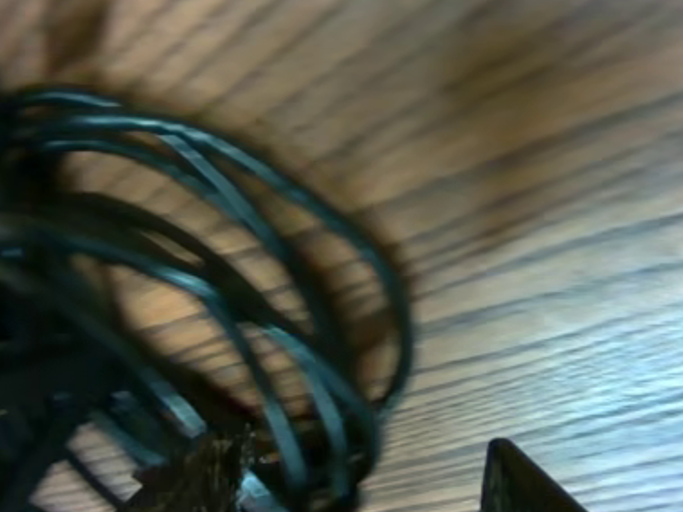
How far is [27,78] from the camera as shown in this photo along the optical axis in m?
0.14

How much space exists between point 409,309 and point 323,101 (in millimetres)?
49

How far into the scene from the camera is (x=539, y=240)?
11.8 cm

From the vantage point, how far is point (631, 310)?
0.12m

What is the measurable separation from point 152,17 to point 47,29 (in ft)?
0.09

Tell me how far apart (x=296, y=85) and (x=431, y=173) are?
0.03 metres

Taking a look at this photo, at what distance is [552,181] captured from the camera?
112 millimetres

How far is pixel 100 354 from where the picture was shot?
150 mm

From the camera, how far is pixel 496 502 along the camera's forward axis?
0.08 meters

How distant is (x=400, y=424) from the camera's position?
14.6 centimetres

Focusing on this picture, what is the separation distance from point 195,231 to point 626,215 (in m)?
0.10

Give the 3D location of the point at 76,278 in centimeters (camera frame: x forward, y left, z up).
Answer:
(14.7, 6.5, -0.6)

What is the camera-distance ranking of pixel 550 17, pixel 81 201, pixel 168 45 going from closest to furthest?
pixel 550 17, pixel 168 45, pixel 81 201

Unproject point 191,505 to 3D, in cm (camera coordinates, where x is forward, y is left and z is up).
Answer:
(7.1, 1.8, -3.0)

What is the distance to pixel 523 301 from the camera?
124 mm

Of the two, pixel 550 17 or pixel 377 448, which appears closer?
pixel 550 17

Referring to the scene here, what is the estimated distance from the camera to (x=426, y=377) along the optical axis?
13.9 centimetres

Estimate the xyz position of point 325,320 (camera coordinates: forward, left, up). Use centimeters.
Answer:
(13.7, 0.4, -1.5)

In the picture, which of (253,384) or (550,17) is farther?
(253,384)

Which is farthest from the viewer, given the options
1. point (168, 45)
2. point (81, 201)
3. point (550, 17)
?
point (81, 201)

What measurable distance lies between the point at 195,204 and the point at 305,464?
0.230 feet

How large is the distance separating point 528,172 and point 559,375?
0.05 metres
